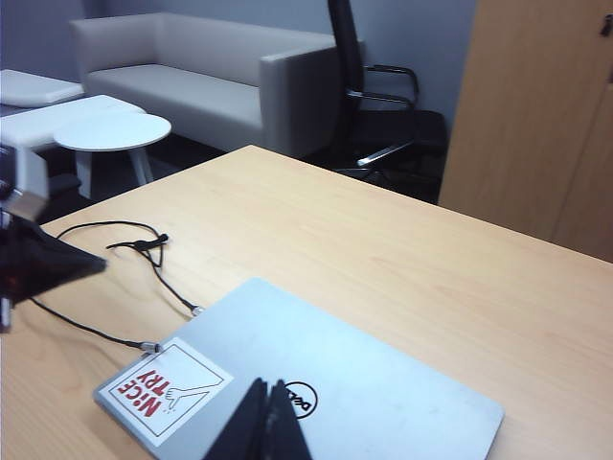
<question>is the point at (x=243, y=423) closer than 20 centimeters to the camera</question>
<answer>Yes</answer>
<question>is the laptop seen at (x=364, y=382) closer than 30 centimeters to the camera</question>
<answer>No</answer>
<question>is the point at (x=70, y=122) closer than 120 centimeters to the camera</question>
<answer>No</answer>
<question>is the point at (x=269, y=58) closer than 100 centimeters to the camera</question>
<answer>No</answer>
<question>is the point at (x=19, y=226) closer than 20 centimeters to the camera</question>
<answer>No</answer>
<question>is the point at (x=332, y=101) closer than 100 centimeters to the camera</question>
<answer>No</answer>
